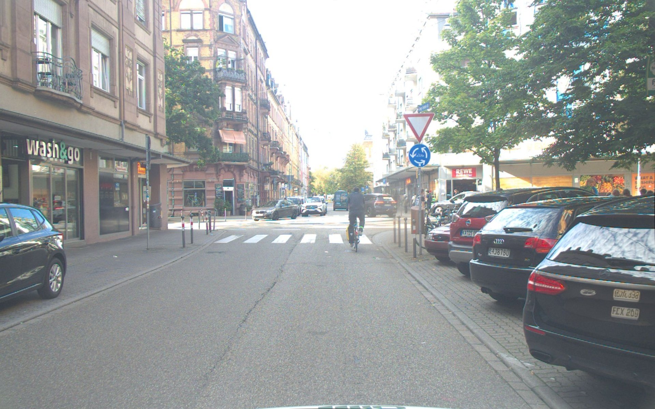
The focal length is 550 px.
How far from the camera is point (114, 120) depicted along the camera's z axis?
20.2 meters

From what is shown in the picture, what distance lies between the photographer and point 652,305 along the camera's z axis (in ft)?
11.5

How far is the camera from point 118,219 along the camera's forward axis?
20.1 metres

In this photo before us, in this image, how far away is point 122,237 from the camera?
20.5m

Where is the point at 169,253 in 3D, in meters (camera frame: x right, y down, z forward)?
(-4.57, 1.40, 15.39)

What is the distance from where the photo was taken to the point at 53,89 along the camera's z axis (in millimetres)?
15227

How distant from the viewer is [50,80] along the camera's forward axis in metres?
14.9

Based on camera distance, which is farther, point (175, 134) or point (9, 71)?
point (175, 134)

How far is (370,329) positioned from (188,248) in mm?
11375

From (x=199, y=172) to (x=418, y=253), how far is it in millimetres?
36193

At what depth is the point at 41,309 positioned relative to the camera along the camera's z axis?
24.9ft

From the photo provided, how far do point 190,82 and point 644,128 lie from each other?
3822 cm

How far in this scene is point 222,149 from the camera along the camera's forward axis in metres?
48.4

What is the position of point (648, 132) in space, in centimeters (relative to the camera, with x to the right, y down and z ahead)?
(687, -143, 1199)

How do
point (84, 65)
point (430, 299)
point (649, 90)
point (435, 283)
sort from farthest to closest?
point (84, 65) > point (649, 90) > point (435, 283) > point (430, 299)

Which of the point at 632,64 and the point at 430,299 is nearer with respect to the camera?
the point at 430,299

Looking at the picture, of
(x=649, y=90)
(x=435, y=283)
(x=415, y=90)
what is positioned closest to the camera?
(x=435, y=283)

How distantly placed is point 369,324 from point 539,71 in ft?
31.4

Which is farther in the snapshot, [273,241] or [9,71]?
[273,241]

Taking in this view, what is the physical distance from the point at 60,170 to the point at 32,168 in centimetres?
304

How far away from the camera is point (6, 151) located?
13425mm

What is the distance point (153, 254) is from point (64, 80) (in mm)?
5498

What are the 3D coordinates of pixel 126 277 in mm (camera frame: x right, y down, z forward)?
(-4070, 1435, 10884)
